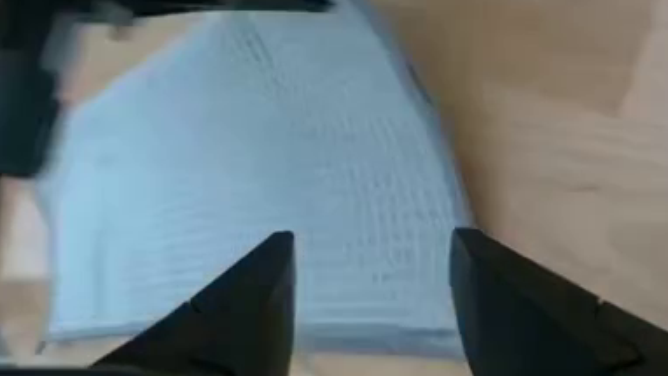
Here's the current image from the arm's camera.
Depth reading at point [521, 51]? 19.2 cm
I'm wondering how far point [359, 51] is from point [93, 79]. 27.8 cm
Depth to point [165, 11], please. 20.4 cm
